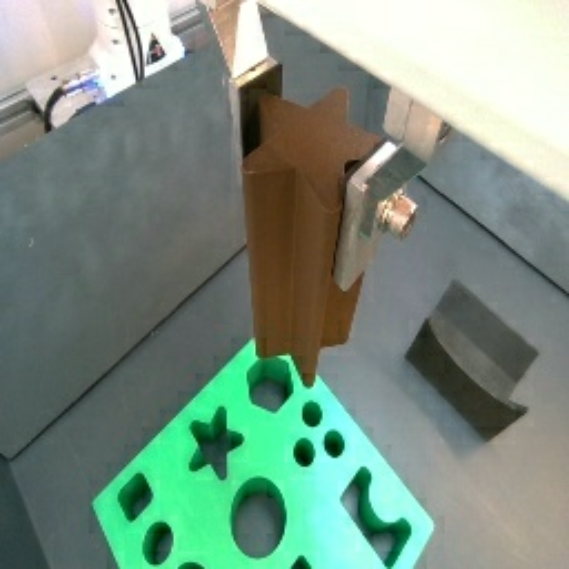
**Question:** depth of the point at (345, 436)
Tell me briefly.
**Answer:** Roughly 35.2 centimetres.

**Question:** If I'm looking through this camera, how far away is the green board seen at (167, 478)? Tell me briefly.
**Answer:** The green board seen at (167, 478) sits about 32.7 centimetres away.

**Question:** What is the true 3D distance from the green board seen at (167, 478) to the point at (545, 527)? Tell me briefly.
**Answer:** The distance is about 39.5 centimetres.

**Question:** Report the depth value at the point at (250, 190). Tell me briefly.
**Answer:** Roughly 13.0 centimetres.

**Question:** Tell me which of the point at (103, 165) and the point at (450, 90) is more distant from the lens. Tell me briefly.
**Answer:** the point at (103, 165)

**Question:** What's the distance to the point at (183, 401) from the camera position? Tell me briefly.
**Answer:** The depth is 41.1 centimetres.

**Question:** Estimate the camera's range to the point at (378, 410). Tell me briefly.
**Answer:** Maybe 41.8 centimetres.

